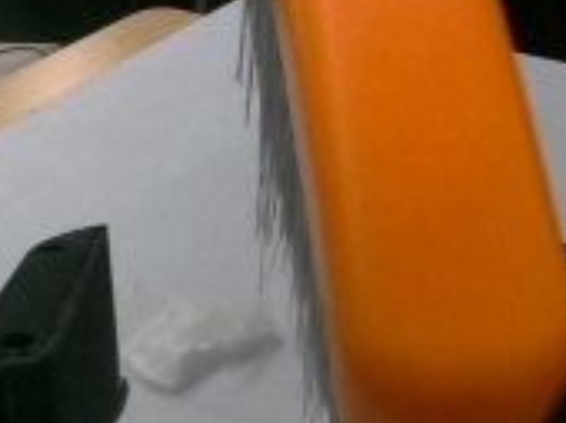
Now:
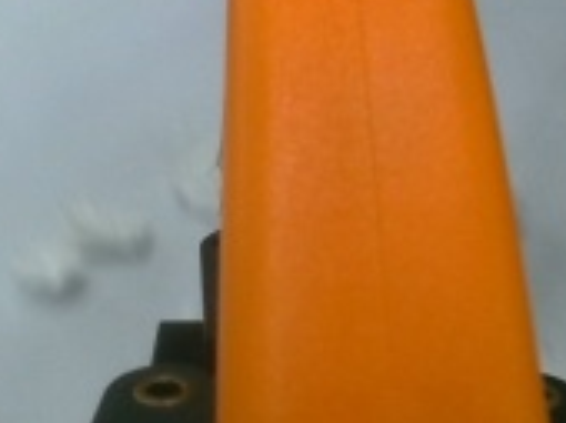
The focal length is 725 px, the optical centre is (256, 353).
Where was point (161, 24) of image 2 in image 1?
[161, 193]
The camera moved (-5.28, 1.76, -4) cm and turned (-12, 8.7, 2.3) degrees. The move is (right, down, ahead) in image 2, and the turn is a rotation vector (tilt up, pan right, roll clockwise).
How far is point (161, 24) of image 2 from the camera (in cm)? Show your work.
Match in image 1: (161, 193)
Lens distortion: small
With the camera's turn undone = (161, 193) rotated by (12, -8.7, -2.3) degrees = (24, 21)
Shift in x = 24 − 161 = -137 px
Pixels from centre = 24 − 256 = -232 px
Depth = (focal length × move right − pixels from centre × move ahead) ÷ shift = (725 × (-5.28) − (-232) × (-4)) ÷ (-137) = (-3828 − 928) ÷ (-137) = -4756 ÷ (-137) = 34.7 cm
